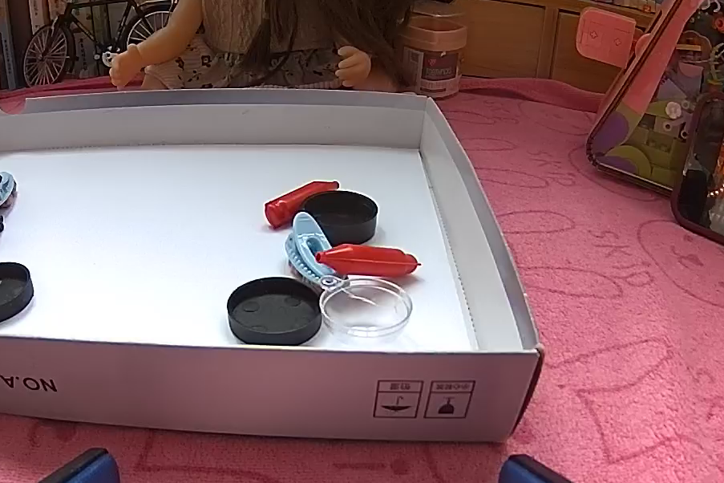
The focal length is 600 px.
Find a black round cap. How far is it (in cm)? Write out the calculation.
Position in the image: (269, 310)
Edge pixels: (228, 311), (319, 311)
Apparent size = 319 - 228 = 91 px
Physical size ~ 3.3 cm
Depth = focal length * physical size / apparent size = 600 * 3.3 / 91 = 21.8 cm
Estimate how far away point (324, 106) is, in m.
0.334
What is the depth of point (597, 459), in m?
0.166
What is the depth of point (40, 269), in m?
0.238
